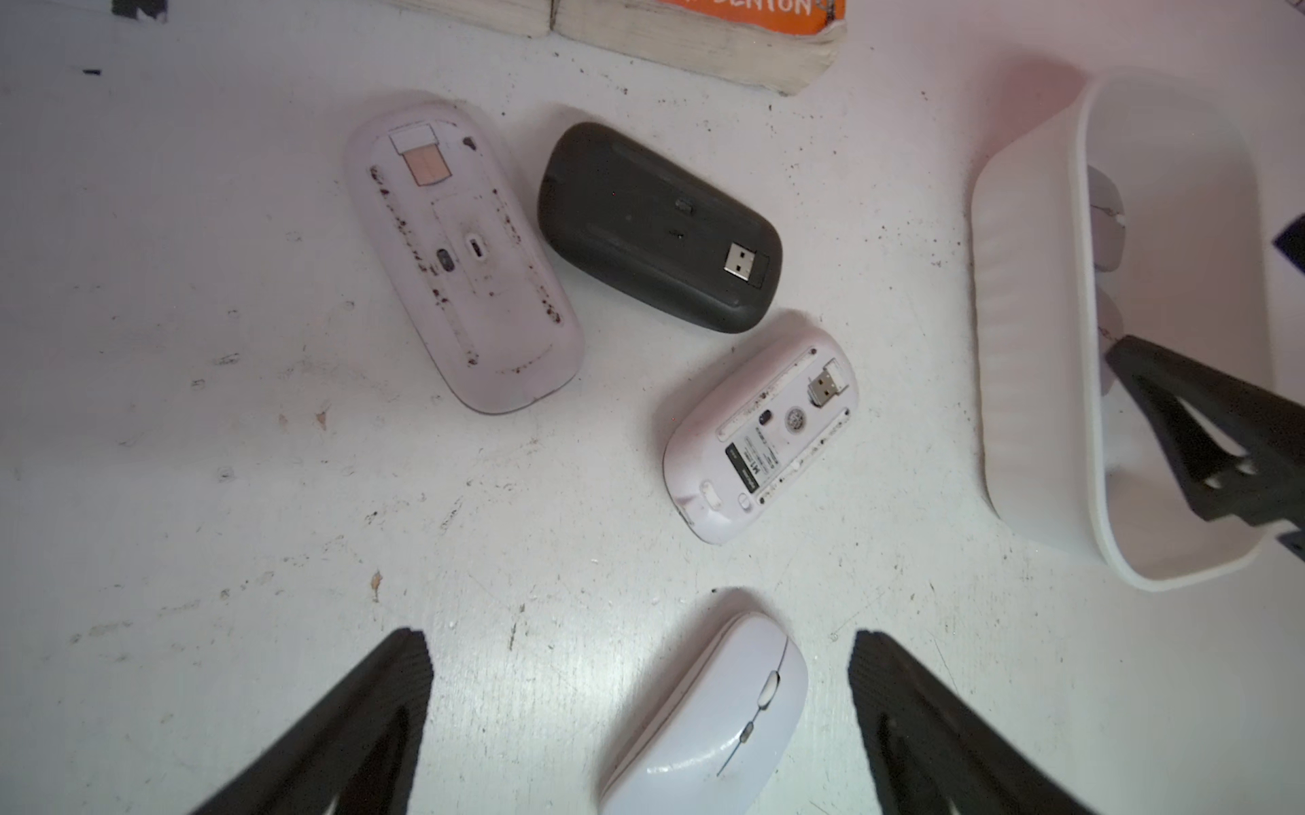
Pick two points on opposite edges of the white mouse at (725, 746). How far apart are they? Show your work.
Physical size ≈ 5.6 cm
Endpoints: (666, 702), (768, 778)
Size in the image = sqrt((768 - 666)^2 + (778 - 702)^2) = 127 px
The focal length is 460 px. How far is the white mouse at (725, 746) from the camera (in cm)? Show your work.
Distance = focal length * physical size / size in the image = 460 * 5.6 / 127 = 20.3 cm
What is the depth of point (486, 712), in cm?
18.7
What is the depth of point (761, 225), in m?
0.21
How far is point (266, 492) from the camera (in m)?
0.17
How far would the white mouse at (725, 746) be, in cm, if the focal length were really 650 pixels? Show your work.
Distance = focal length * physical size / size in the image = 650 * 5.6 / 127 = 28.7 cm
